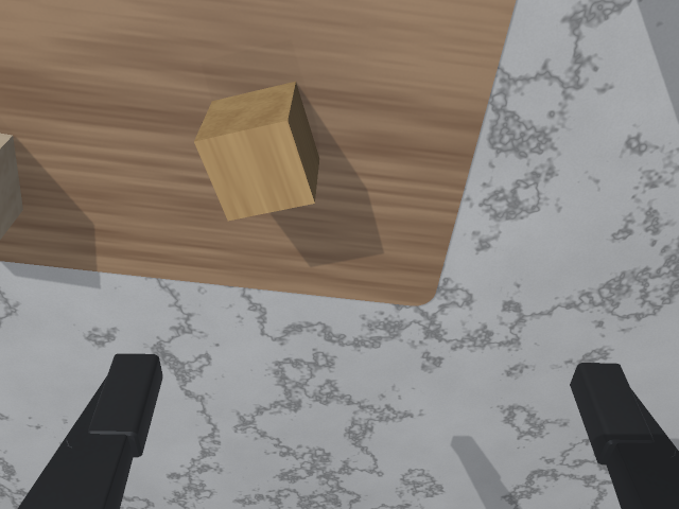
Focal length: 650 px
estimated depth of the cube located at (259, 152)	19.6 cm.
range to pixel (326, 172)	23.3 cm.
viewer distance to pixel (664, 122)	21.9 cm.
lens-to-pixel (486, 198) distance	23.9 cm.
viewer distance to pixel (505, 409)	30.9 cm.
which nearer pixel (558, 11) vs pixel (625, 368)	Pixel (558, 11).
pixel (57, 256) depth	26.0 cm.
